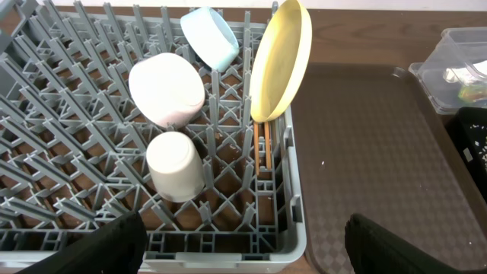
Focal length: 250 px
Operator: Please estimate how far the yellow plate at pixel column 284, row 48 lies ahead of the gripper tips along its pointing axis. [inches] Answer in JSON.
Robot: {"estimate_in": 13.6}
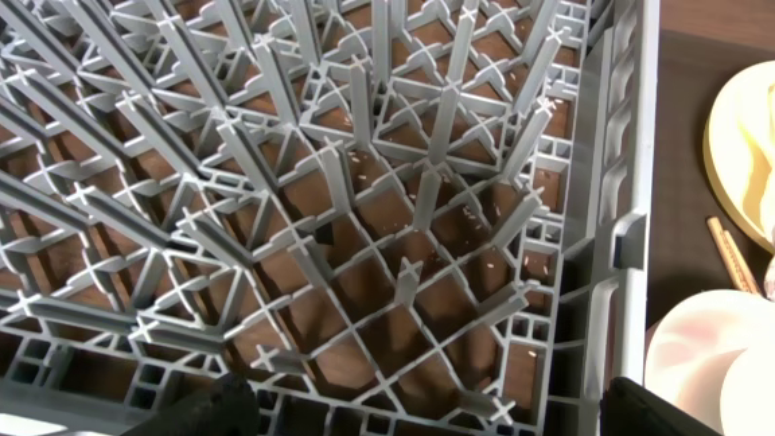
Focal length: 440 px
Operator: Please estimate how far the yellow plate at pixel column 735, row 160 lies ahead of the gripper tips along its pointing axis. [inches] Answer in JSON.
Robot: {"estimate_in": 10.2}
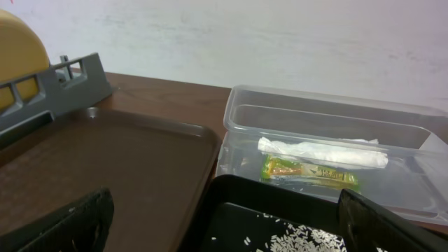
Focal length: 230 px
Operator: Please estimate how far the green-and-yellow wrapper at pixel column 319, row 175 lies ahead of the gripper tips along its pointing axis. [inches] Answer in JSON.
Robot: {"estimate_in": 7.2}
